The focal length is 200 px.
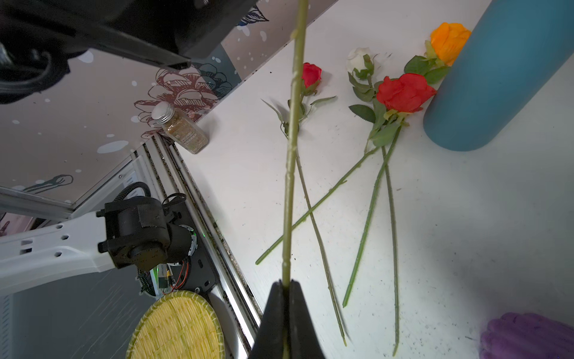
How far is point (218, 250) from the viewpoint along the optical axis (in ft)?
1.267

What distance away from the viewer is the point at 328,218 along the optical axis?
34.3cm

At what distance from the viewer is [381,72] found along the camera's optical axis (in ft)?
1.383

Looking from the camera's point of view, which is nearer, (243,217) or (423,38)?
(243,217)

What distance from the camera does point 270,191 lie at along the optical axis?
0.391m

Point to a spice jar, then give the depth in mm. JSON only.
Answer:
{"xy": [181, 132], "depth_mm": 421}

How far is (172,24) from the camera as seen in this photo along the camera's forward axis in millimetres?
99

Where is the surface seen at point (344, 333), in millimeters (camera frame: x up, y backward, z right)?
(-205, -280, 81)

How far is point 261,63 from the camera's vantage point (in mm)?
604

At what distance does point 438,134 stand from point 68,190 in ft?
2.681

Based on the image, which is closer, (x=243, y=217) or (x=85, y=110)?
(x=243, y=217)

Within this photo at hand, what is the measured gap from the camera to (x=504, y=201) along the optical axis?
11.21 inches

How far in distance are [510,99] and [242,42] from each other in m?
0.542

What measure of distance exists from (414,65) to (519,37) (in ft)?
0.771

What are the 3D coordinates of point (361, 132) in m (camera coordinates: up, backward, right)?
(0.077, -0.383, 0.144)

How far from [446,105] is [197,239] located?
456 mm

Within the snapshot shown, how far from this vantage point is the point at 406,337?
261 mm

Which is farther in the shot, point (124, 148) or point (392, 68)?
point (124, 148)
